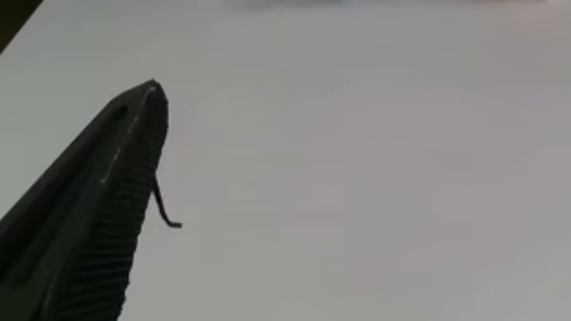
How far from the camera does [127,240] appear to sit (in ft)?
0.310

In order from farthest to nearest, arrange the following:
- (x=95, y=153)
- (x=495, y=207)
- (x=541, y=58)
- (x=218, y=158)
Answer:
(x=541, y=58) > (x=218, y=158) > (x=495, y=207) > (x=95, y=153)

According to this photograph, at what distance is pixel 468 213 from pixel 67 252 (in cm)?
26.9

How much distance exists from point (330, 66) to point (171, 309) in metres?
0.209

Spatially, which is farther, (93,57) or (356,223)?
(93,57)

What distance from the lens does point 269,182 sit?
0.343m

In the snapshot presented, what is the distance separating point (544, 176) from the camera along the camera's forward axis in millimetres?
327

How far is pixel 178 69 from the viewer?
1.413 feet

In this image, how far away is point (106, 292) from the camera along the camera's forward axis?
0.086 m

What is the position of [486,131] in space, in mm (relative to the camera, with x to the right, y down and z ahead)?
(126, -18, 357)

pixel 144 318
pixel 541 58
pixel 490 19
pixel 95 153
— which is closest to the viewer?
pixel 95 153

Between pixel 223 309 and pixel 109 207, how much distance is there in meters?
0.209

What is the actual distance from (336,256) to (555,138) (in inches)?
6.28

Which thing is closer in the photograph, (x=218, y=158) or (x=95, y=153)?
(x=95, y=153)

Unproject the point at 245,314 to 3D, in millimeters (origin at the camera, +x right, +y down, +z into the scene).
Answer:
(-18, 72, 283)

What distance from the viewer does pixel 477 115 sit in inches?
14.52

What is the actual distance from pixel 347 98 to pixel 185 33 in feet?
0.503

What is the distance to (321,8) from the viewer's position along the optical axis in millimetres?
480

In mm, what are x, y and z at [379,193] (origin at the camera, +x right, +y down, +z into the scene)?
(54, 18, 330)

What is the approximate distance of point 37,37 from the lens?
1.579ft

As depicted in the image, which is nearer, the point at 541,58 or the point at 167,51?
the point at 541,58

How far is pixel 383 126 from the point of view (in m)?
0.369
